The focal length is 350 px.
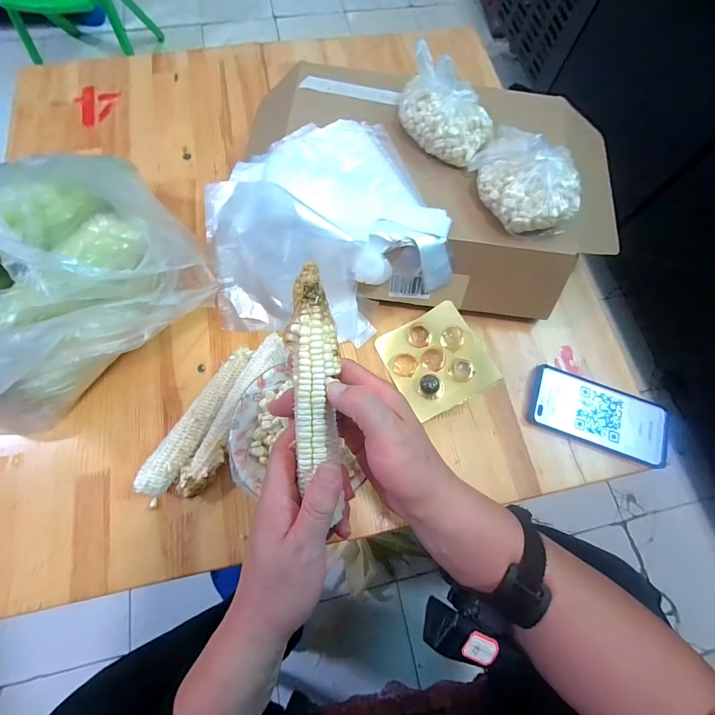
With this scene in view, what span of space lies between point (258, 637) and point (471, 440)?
28.4 cm

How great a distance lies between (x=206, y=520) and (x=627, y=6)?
1.507 m

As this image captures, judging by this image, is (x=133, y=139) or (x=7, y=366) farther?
(x=133, y=139)

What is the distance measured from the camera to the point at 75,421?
399 millimetres

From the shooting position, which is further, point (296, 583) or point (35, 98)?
point (35, 98)

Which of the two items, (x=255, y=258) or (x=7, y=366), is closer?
(x=7, y=366)

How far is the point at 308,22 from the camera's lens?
1.534m

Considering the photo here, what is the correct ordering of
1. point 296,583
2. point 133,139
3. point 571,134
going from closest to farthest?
point 296,583, point 571,134, point 133,139

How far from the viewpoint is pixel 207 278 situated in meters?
0.402

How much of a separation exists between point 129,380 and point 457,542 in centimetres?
40.2

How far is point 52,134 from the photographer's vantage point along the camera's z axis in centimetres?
51.7

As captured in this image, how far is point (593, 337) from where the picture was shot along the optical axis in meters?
0.452

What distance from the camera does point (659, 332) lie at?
1021 mm

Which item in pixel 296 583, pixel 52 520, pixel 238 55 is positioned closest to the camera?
pixel 296 583

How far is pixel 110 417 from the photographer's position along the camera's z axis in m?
0.405

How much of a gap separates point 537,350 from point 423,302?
0.535 feet

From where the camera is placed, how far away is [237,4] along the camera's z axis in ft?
5.015

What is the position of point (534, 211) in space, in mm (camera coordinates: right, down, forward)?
(186, -154, 366)

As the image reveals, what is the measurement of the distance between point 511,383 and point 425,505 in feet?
0.801

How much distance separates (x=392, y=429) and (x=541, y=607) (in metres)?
0.160

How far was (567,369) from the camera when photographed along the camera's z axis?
44.3cm

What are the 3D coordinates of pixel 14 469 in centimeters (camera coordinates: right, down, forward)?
(-37.7, 12.3, 38.2)

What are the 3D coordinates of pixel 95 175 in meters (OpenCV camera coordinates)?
(-0.275, -0.191, 0.365)
